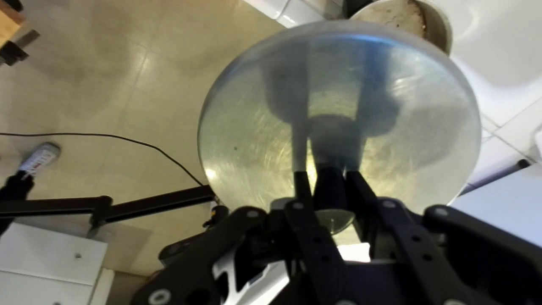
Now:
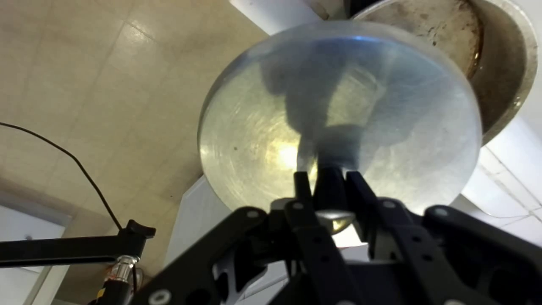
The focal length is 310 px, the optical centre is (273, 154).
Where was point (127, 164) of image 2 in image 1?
[158, 176]
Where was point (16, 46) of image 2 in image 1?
[58, 85]
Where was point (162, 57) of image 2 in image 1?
[182, 76]
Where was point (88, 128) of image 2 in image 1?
[122, 148]
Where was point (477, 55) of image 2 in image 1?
[424, 28]
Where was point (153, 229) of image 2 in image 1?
hidden
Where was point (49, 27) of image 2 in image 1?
[85, 64]
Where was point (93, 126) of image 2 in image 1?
[126, 145]
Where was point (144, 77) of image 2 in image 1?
[168, 95]
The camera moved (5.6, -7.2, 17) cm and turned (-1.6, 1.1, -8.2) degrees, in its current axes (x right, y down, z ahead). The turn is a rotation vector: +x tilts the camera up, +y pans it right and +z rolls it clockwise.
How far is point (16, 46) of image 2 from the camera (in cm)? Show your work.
Match in image 1: (58, 85)
Lens distortion: small
With the camera's turn undone = (58, 85) rotated by (1.6, -1.1, 8.2) degrees = (60, 44)
Shift in x = 60 - 16 = 44 px
Pixels from centre = 60 - 273 = -213 px
Depth = (focal length * move right - pixels from centre * move ahead) / shift = (310 * 5.6 - (-213) * 17) / 44 = (1736 - (-3621)) / 44 = 5357 / 44 = 121.8 cm
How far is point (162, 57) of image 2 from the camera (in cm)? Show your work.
Match in image 1: (182, 76)
Lens distortion: small
With the camera's turn undone = (182, 76) rotated by (1.6, -1.1, 8.2) degrees = (188, 53)
Shift in x = 188 - 162 = 26 px
Pixels from centre = 188 - 273 = -85 px
Depth = (focal length * move right - pixels from centre * move ahead) / shift = (310 * 5.6 - (-85) * 17) / 26 = (1736 - (-1445)) / 26 = 3181 / 26 = 122.3 cm
